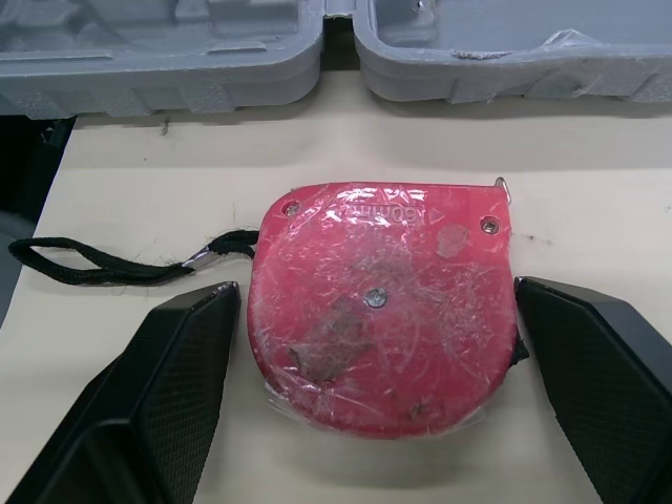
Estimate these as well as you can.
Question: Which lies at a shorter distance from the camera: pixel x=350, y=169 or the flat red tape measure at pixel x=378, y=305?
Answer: the flat red tape measure at pixel x=378, y=305

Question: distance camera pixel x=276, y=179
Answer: 115 mm

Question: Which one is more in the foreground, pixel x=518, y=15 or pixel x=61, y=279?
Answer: pixel x=61, y=279

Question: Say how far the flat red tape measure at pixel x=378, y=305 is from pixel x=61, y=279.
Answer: 82 mm

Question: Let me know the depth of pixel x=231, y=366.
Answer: 98 mm

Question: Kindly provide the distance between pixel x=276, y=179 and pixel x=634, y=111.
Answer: 106 mm

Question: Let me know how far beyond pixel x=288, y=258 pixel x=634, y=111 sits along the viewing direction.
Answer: 31 mm

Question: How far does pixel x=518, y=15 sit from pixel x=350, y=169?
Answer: 76 mm

